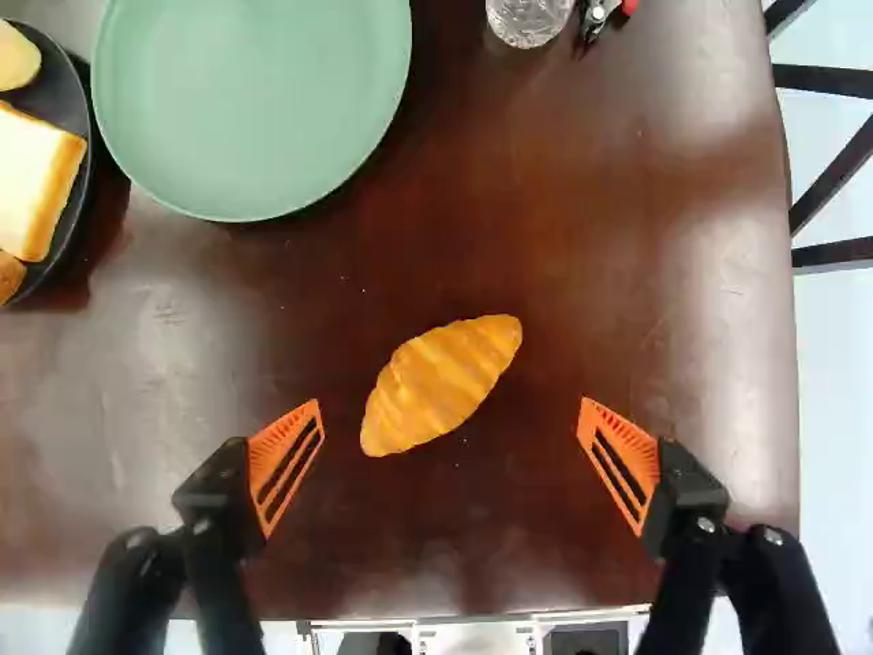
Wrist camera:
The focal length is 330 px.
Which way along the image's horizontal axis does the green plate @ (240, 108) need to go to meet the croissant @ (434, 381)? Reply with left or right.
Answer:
right
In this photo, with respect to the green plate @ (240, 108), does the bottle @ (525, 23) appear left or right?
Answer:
right
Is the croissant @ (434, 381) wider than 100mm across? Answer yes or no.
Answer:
no
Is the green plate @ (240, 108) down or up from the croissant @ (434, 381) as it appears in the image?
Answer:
up
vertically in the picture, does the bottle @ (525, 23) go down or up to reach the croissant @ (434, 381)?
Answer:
down
